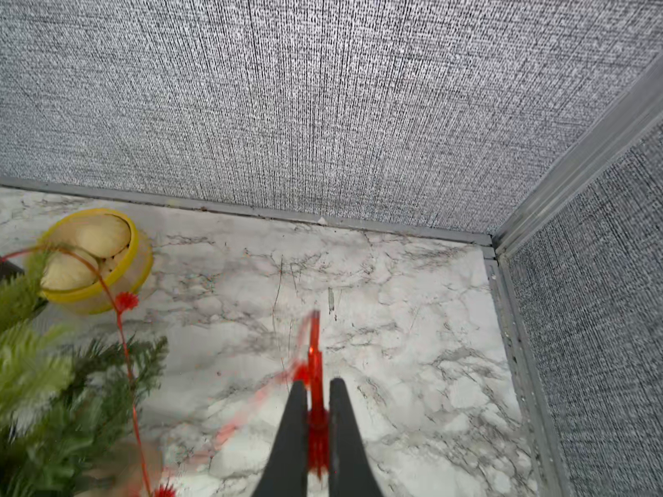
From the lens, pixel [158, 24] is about 0.333 meters away.
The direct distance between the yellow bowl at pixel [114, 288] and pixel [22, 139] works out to 0.372 meters.
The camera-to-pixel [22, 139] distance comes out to 0.509 meters.
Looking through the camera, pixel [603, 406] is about 0.402 meters away.
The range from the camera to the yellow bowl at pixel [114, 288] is 0.435 meters.
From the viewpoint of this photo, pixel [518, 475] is 0.393 meters away.
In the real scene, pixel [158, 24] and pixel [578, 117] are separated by 0.574 meters, point to point.
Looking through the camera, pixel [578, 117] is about 0.400 meters away.
